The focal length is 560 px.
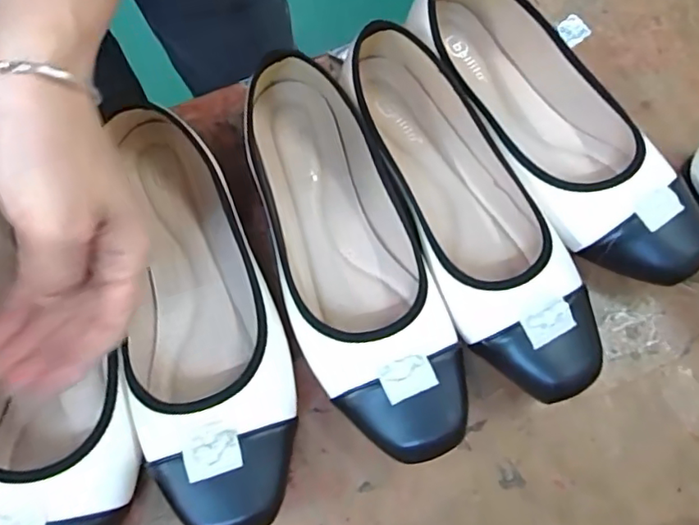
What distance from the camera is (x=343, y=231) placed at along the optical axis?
0.348m

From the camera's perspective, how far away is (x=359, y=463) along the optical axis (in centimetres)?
31.8

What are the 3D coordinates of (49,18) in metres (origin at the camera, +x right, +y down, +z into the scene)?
(-0.109, -0.089, 0.205)

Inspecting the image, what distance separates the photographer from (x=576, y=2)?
1.405ft

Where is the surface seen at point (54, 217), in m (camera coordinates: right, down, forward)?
(-0.108, -0.016, 0.206)

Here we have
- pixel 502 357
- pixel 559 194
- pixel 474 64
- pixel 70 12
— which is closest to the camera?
pixel 70 12

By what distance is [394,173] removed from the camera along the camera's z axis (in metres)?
0.326

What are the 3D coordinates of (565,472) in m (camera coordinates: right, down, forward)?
(0.123, 0.120, 0.321)

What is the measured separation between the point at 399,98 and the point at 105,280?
0.220 meters

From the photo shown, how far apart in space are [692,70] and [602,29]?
7.1 centimetres

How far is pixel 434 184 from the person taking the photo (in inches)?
14.26

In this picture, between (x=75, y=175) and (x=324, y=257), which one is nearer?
(x=75, y=175)

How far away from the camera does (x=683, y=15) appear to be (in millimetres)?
428

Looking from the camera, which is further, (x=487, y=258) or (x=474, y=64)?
(x=474, y=64)

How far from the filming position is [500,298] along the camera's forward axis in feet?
1.000

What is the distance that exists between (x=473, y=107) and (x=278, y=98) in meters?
0.123

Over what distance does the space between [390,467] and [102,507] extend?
0.495 feet

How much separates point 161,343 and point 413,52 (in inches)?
9.45

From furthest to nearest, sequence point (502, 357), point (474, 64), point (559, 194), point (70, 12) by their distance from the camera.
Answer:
point (474, 64) > point (559, 194) > point (502, 357) > point (70, 12)

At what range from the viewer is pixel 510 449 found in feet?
1.061

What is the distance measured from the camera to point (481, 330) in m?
0.309

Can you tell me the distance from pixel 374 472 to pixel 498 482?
70 millimetres

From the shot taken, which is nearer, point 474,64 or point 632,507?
point 632,507
